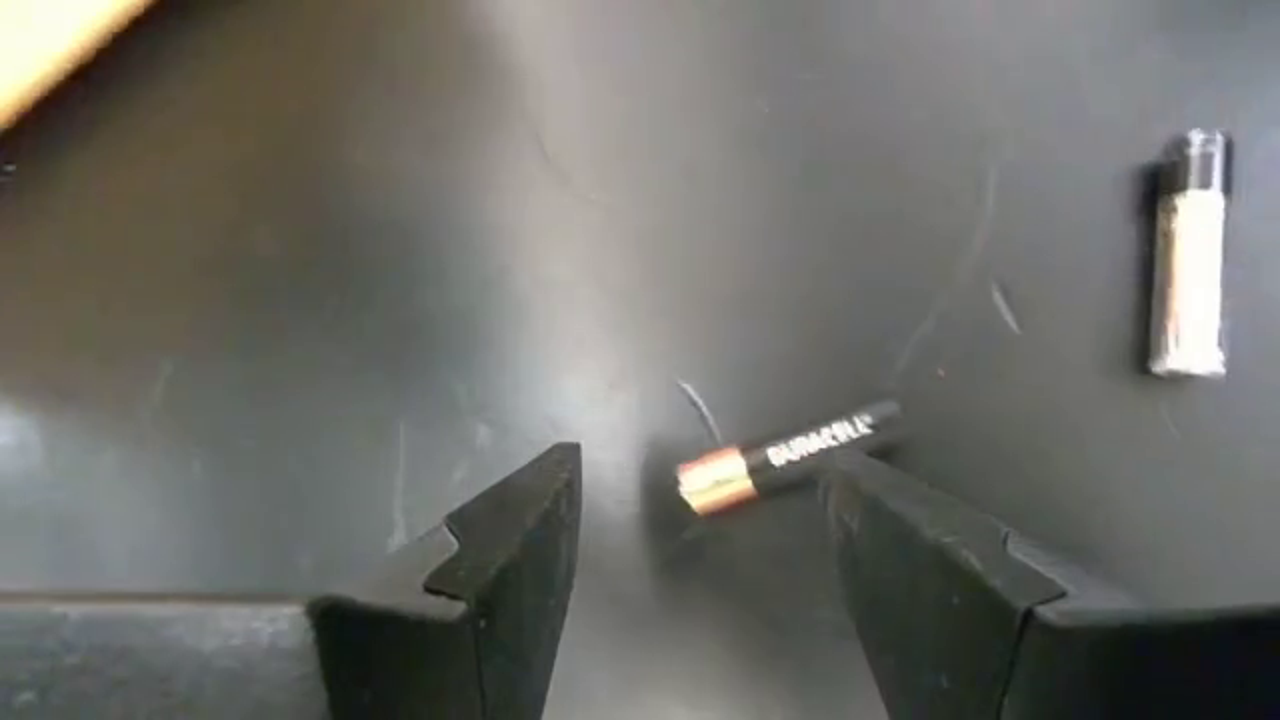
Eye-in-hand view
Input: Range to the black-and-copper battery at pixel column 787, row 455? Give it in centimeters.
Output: 13.6 cm.
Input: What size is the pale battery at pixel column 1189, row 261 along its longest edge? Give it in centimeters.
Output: 5.1 cm.
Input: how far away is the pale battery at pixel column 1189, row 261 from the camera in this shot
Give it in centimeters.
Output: 12.7 cm.
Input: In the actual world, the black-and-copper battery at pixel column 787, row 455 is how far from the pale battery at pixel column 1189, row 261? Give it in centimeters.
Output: 8.8 cm.
